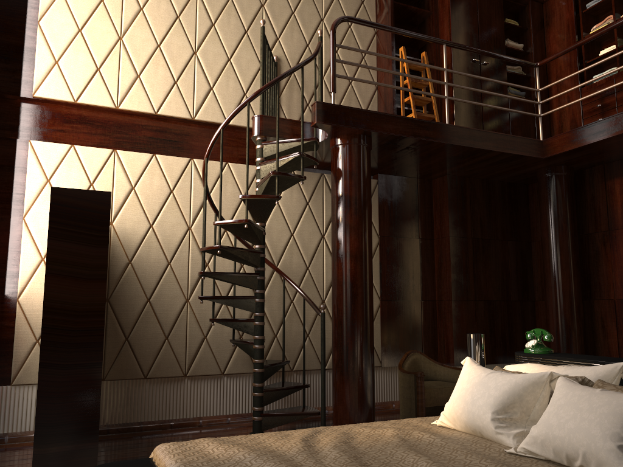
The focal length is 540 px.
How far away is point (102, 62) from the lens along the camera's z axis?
14.0 feet

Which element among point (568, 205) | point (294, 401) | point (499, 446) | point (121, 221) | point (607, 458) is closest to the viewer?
point (607, 458)

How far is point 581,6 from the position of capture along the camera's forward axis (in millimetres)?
5478

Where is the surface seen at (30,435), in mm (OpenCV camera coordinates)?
(-1932, 1392, 3712)

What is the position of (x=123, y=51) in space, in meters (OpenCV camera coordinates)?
(-1.52, -1.47, 4.36)

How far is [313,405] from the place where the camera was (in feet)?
15.3

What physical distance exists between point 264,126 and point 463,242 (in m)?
2.33

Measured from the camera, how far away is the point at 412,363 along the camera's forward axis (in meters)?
4.55

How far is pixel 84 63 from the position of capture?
13.8 ft

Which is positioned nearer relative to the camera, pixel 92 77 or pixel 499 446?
pixel 499 446

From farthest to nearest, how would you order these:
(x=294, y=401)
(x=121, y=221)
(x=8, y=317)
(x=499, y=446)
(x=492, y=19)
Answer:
(x=492, y=19) → (x=294, y=401) → (x=121, y=221) → (x=8, y=317) → (x=499, y=446)

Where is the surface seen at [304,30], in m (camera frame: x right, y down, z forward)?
(-0.07, -1.91, 5.09)

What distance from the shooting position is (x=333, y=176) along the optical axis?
13.4ft

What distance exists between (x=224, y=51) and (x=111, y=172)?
147 cm

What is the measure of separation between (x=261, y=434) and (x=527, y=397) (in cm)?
107

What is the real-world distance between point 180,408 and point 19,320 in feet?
4.41

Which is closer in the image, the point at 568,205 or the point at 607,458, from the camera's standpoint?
the point at 607,458

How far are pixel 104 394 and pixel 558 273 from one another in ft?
12.9

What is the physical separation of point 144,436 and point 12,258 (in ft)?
5.22

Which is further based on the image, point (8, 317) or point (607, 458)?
point (8, 317)

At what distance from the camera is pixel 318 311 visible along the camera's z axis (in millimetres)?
4039

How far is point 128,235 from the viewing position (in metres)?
4.19

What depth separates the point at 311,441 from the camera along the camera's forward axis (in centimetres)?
212
